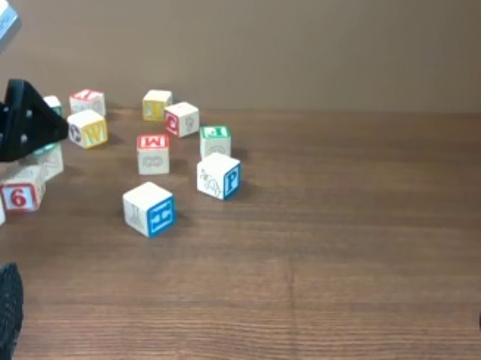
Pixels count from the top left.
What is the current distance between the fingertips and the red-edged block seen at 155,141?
around 402 mm
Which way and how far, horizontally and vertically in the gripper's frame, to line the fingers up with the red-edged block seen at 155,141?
101 mm to the left, then 151 mm down
